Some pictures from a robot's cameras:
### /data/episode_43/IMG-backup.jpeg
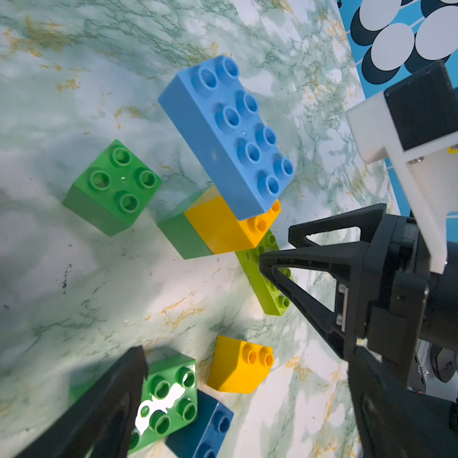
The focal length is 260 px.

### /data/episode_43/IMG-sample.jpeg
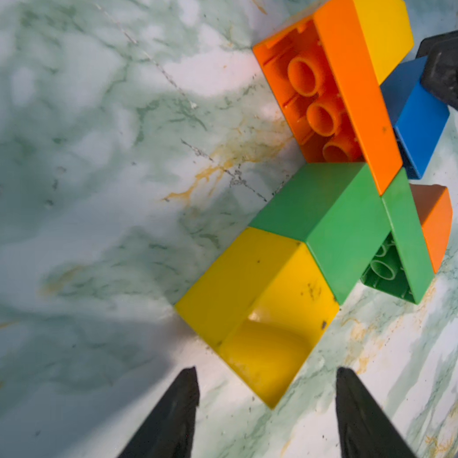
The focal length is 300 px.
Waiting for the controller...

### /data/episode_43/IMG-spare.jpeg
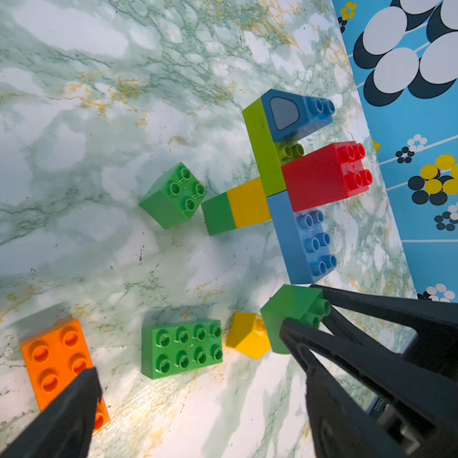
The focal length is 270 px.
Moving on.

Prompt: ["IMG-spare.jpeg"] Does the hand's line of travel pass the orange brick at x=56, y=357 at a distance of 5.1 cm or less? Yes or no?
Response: No.

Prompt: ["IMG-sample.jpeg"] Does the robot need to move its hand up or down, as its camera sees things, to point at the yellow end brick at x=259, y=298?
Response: up

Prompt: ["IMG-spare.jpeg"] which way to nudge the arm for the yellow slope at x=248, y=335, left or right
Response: right

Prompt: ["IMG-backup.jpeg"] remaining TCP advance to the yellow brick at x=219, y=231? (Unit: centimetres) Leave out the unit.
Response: 6.0

